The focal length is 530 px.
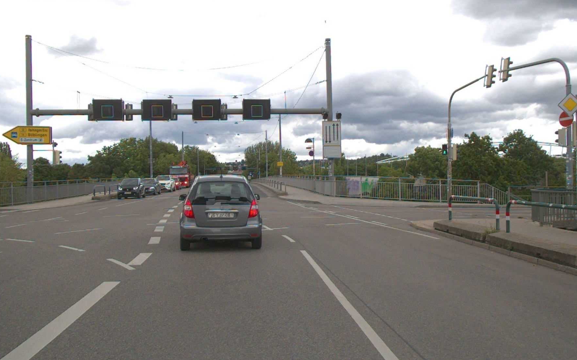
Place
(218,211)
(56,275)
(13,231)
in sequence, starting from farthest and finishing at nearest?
(13,231)
(218,211)
(56,275)

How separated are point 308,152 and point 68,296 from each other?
1333 inches

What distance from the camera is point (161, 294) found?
23.2 feet

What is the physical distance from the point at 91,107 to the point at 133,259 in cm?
2701

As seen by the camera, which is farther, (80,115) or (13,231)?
(80,115)

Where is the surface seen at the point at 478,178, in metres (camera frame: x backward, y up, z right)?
(-36.08, 0.08, 13.10)

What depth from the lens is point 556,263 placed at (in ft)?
29.8

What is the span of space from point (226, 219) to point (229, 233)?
30 centimetres

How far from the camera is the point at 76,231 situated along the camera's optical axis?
16.1 metres

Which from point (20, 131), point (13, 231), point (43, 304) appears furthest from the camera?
point (20, 131)

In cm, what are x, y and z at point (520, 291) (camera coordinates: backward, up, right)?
(-710, -144, 315)

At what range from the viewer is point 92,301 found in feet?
21.8

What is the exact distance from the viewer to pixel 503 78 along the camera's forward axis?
24715 millimetres

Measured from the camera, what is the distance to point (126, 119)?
115 ft

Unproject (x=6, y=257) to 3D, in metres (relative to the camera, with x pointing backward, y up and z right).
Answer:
(-10.99, -1.52, -5.84)

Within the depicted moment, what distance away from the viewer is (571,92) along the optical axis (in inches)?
494

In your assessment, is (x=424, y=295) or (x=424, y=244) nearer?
(x=424, y=295)

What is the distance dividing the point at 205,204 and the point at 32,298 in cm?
409

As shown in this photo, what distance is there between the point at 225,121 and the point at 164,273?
2761 cm

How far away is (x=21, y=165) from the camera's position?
40564 millimetres

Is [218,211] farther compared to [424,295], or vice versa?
[218,211]

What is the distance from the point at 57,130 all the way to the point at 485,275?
31316mm

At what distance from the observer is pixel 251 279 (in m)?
8.07
